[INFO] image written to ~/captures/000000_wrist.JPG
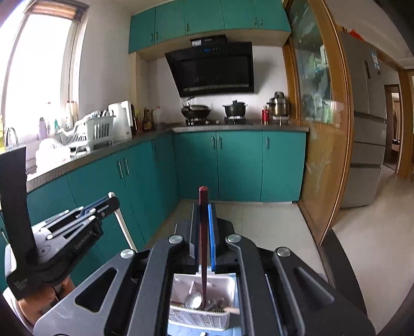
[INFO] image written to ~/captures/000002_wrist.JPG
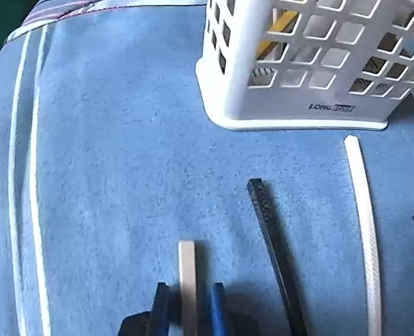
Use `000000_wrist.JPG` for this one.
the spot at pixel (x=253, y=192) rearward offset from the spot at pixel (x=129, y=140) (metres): 0.60
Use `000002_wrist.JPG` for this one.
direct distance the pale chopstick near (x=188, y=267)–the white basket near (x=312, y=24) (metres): 0.12
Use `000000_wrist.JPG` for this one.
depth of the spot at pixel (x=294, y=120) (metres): 1.53
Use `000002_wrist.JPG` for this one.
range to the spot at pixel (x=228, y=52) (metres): 0.13
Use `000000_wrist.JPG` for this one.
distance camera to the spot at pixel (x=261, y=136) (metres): 1.31
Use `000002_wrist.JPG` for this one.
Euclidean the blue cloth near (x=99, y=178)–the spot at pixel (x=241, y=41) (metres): 0.09
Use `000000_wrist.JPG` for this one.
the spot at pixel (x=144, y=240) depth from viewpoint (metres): 1.01
